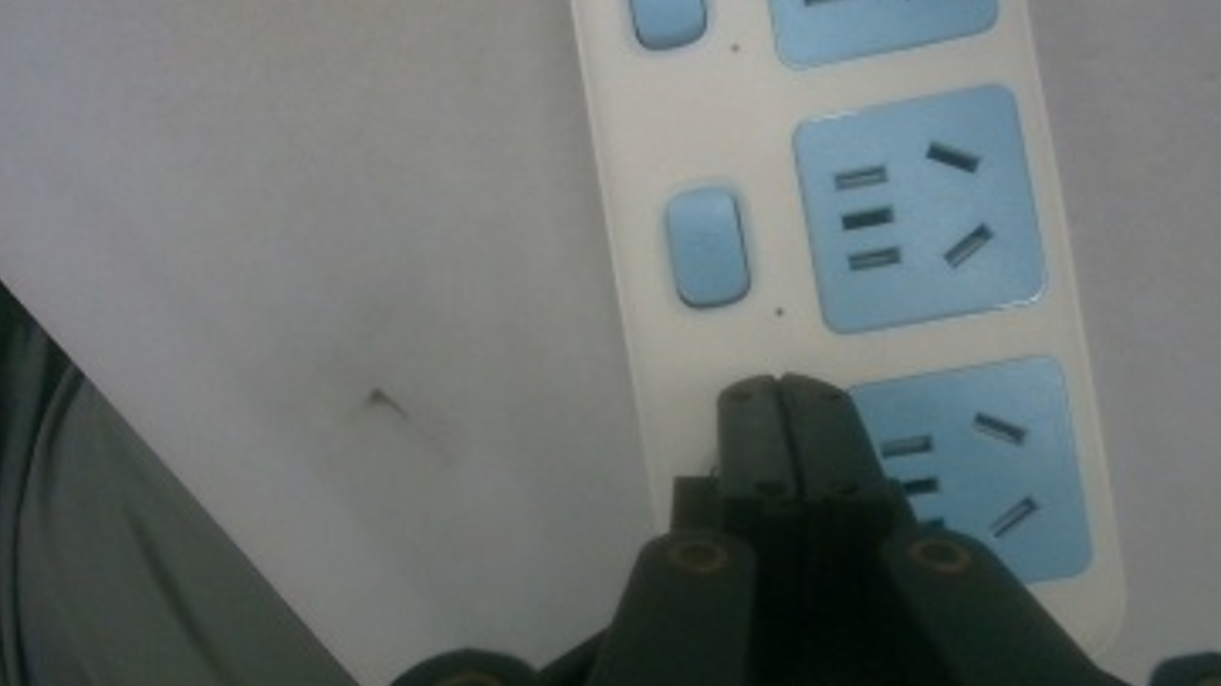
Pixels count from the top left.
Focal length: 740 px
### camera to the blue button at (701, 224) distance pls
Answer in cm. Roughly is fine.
Approximately 11 centimeters

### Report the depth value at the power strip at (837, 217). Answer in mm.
Approximately 113 millimeters

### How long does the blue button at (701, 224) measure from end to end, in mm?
Approximately 18 millimeters

